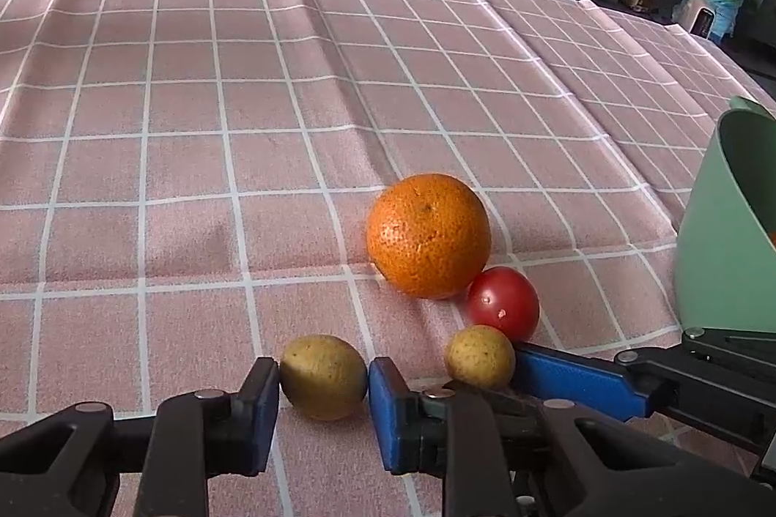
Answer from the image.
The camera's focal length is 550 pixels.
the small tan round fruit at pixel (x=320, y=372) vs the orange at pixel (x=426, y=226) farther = orange
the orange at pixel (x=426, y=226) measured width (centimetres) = 4.4
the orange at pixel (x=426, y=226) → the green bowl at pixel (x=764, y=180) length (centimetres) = 23.1
